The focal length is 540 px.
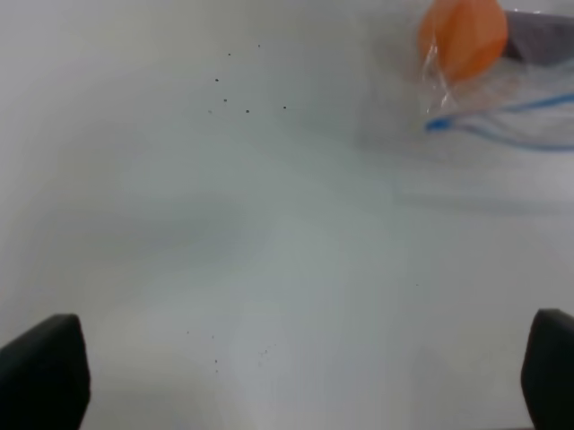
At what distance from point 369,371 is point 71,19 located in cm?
33.2

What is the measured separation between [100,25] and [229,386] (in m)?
0.28

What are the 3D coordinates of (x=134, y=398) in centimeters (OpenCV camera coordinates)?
(-9.8, 12.0, 35.4)

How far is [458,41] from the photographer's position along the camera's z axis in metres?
0.38

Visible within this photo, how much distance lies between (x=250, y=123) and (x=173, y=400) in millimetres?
197

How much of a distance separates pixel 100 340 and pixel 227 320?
8.4 centimetres

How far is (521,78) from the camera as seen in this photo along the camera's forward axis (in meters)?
0.41

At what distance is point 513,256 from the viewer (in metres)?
0.39

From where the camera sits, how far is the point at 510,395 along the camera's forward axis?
0.36 metres

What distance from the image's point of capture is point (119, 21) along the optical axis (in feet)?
1.34

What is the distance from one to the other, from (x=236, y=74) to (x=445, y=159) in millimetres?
165

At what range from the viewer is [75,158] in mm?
386

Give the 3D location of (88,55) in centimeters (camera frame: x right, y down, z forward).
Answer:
(-14.5, -11.5, 40.3)

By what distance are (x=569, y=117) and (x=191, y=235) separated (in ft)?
0.95

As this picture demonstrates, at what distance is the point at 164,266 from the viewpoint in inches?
14.67

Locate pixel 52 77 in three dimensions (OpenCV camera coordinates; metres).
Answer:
(-0.169, -0.097, 0.398)

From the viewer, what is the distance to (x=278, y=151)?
1.291ft

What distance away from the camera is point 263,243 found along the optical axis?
37.9 centimetres
